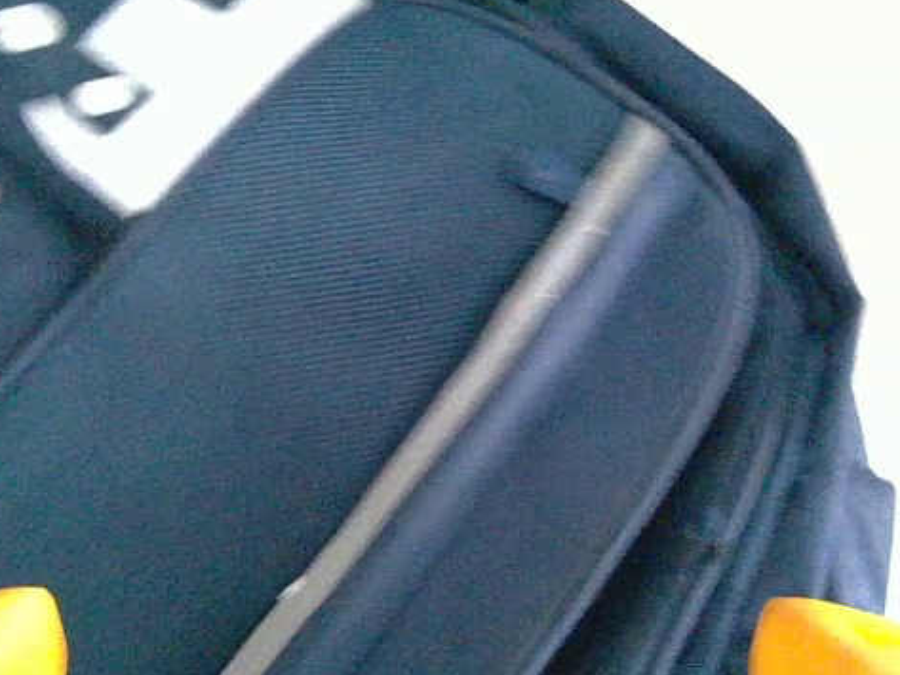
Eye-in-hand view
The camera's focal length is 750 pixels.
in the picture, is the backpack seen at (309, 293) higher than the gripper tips Yes.
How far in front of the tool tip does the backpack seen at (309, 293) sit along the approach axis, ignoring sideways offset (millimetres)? Around 130mm to go.
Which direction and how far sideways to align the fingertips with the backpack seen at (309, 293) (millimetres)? About 28mm left.
